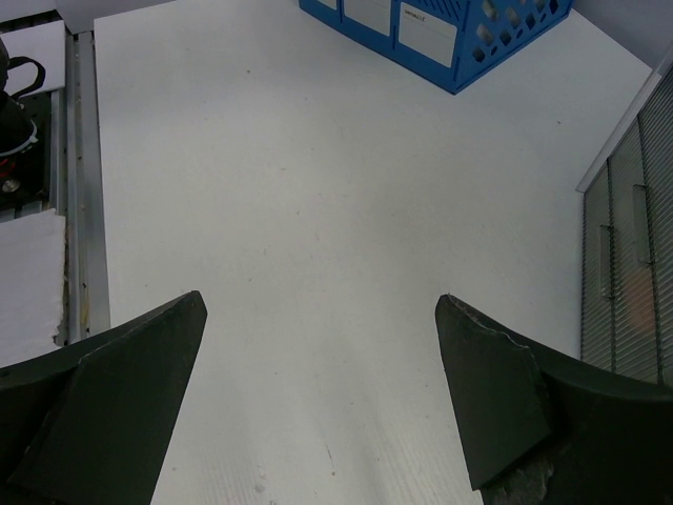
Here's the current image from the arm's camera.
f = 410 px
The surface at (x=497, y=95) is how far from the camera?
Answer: About 51.7 cm from the camera.
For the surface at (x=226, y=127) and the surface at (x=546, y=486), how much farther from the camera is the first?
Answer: Just about 44.0 cm.
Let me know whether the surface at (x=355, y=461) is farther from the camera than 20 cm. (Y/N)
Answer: Y
